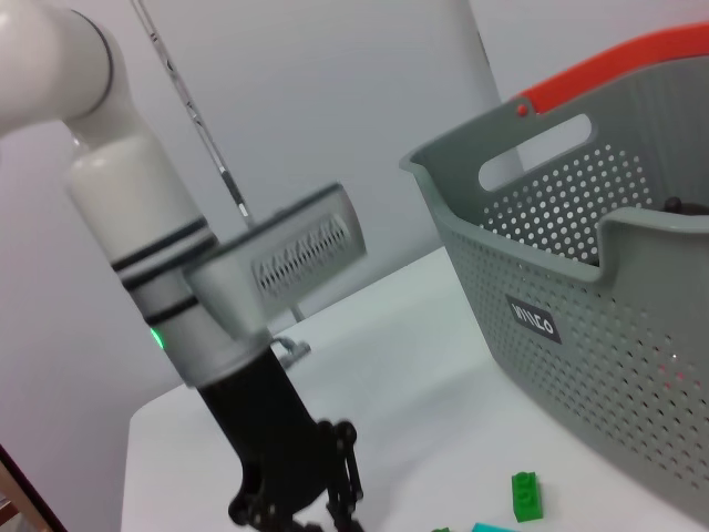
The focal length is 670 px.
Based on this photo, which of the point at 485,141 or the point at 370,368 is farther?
the point at 370,368

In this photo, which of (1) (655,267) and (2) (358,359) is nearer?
(1) (655,267)

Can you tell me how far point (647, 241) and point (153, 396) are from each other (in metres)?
0.702

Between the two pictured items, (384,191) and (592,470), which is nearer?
(592,470)

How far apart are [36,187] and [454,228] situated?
19.97 inches

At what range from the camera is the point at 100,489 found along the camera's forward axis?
869 millimetres

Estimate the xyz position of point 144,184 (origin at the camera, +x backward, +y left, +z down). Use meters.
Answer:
(-0.378, 0.121, -0.047)

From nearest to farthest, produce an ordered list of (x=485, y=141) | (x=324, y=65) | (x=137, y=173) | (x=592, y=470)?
(x=137, y=173) → (x=592, y=470) → (x=485, y=141) → (x=324, y=65)

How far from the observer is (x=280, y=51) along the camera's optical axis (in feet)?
2.452

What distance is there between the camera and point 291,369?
0.731 meters

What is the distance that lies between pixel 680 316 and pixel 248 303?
211 millimetres

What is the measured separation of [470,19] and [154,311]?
571 millimetres

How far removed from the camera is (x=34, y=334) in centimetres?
78.7

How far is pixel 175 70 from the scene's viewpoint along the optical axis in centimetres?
72.8

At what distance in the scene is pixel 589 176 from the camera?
58.9 cm

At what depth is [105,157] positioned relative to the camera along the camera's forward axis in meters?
0.373

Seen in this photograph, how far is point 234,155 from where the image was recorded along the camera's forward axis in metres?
0.771

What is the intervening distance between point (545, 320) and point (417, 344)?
273 mm

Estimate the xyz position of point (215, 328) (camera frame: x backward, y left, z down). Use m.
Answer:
(-0.384, 0.083, 0.034)

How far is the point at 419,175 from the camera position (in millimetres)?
484

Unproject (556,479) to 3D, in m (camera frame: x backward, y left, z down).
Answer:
(-0.435, -0.125, 0.135)

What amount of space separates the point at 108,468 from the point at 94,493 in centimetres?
4.2

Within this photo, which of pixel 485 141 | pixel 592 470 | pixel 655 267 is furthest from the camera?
pixel 485 141
